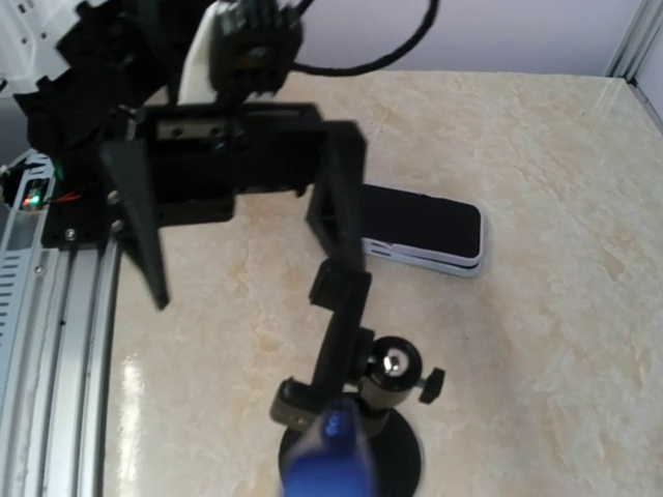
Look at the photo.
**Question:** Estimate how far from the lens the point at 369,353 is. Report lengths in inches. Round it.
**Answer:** 9 inches

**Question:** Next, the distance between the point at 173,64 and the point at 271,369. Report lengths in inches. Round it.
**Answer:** 10 inches

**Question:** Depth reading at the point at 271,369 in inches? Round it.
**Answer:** 18 inches

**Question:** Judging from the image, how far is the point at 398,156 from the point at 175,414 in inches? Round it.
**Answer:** 15 inches

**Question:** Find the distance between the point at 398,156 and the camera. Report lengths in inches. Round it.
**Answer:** 24 inches

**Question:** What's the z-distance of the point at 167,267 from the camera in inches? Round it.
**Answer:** 20 inches

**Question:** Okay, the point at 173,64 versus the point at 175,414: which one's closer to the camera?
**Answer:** the point at 173,64

